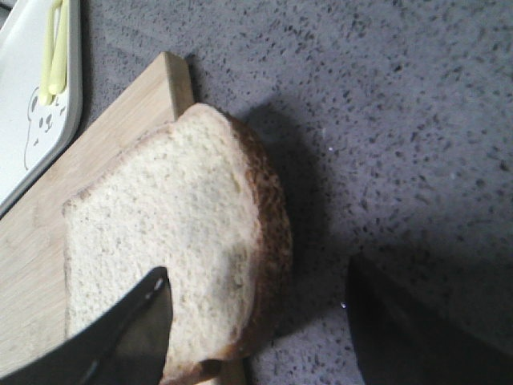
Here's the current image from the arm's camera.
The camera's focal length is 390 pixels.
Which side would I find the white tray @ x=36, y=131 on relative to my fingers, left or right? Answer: Left.
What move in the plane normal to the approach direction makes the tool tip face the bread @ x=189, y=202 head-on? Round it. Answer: Left by 3 cm and up by 1 cm.
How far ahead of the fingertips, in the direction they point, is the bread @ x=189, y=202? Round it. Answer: 4 cm.
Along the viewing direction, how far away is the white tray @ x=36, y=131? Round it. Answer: 38 cm.
